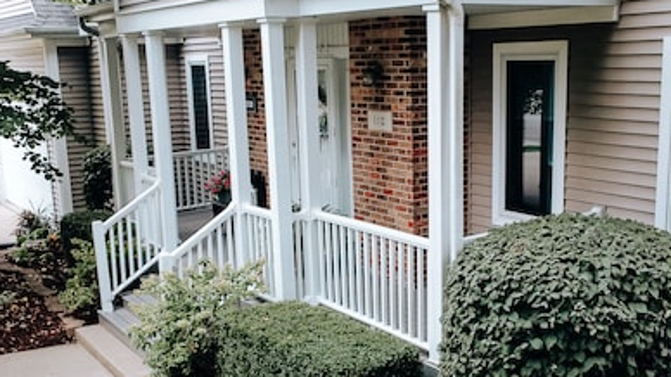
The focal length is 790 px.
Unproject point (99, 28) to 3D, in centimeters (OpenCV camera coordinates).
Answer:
(-325, -220, 1123)

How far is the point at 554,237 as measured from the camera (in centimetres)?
512

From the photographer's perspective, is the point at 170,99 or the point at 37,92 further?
the point at 170,99

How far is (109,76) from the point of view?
37.4ft

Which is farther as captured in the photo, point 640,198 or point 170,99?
point 170,99

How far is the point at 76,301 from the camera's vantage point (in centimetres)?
957

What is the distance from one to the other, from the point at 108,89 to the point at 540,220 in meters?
7.84

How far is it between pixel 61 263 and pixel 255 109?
4.04 meters

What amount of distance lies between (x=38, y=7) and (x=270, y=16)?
352 inches

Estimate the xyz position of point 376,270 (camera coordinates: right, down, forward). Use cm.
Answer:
(33, 67, 648)

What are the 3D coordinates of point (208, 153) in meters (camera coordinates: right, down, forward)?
(-1.89, -0.52, 11.95)

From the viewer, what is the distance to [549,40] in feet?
22.2

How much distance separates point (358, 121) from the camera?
27.8 feet

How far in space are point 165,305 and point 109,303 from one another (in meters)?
2.34

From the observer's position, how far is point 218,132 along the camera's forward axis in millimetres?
12776

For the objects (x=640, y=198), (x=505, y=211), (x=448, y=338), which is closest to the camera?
(x=448, y=338)

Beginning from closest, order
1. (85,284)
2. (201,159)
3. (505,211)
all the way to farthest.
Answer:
1. (505,211)
2. (85,284)
3. (201,159)

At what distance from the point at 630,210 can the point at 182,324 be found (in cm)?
380

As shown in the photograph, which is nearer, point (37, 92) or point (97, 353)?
point (97, 353)

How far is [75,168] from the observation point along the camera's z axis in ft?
48.5

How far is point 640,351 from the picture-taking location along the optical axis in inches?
177

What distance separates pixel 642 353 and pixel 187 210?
869cm

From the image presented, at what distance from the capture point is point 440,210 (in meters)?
5.59
